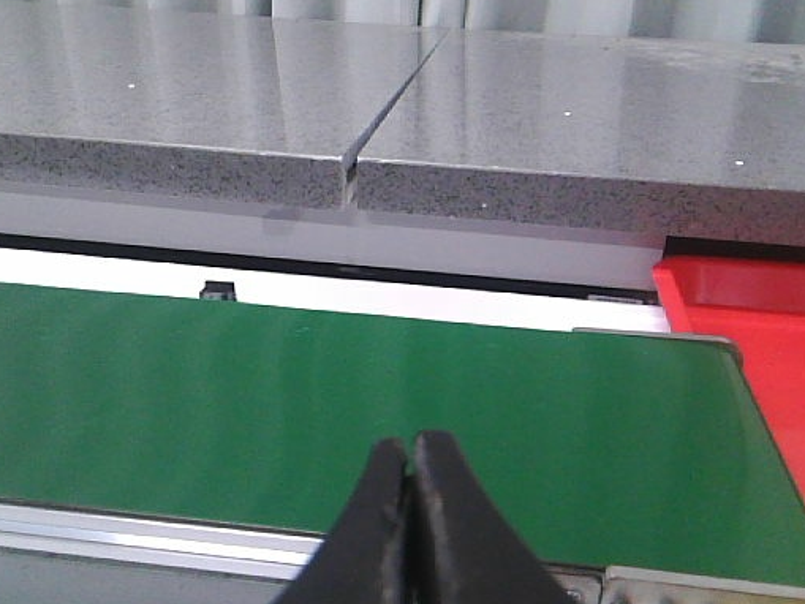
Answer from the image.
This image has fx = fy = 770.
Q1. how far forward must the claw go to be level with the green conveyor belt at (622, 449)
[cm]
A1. 15.9 cm

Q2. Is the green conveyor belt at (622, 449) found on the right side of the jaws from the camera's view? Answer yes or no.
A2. yes

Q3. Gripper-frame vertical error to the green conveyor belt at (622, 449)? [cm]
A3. down: 9.4 cm

